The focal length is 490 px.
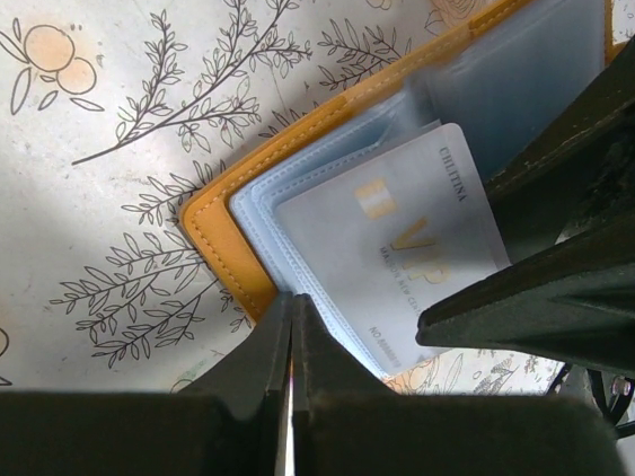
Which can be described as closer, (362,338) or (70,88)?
(70,88)

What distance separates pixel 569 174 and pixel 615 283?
0.106 ft

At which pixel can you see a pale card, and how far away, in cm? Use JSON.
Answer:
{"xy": [395, 250], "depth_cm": 14.4}

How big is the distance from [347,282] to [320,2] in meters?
0.086

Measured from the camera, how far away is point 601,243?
11.4cm

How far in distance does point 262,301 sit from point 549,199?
8.8 centimetres

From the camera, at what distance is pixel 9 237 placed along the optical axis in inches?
4.05

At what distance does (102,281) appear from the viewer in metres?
0.117

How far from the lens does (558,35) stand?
0.478 feet

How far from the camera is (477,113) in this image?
14.7 centimetres

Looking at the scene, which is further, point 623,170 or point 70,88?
point 623,170

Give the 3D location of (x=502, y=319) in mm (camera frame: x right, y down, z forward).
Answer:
(49, 22, 129)

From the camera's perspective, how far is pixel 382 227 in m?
0.139

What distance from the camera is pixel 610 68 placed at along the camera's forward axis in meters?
0.130

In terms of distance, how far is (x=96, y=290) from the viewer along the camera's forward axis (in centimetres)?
11.6

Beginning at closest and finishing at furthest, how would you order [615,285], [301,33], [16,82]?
[16,82], [615,285], [301,33]

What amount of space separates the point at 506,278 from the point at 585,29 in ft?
0.278

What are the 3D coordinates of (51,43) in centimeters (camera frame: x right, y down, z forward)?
(-5.8, -4.3, 10.3)
